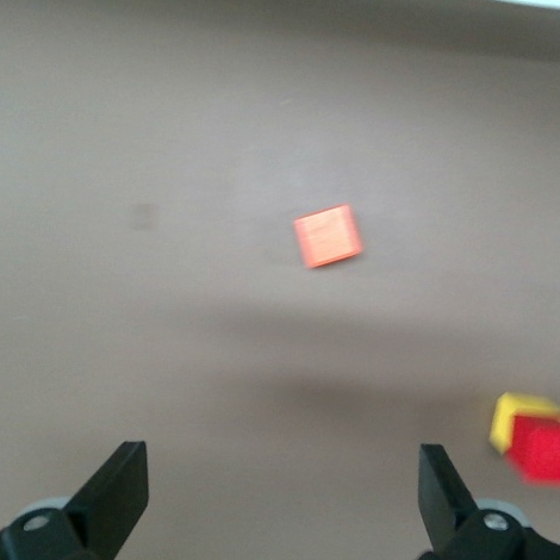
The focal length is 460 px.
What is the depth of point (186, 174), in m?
0.49
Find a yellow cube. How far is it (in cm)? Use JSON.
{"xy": [512, 404], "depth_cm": 47.8}
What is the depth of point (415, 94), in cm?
48.0
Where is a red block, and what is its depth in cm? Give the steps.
Pixel: (549, 449)
Opposite edges: (543, 483), (552, 419)
Size in pixels = sqrt((552 - 543)^2 + (483 - 419)^2) = 65 px
Actual size ≈ 5.8 cm
Distance = focal length * actual size / size in pixels = 460 * 5.8 / 65 = 41.0 cm
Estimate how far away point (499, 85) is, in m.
0.48
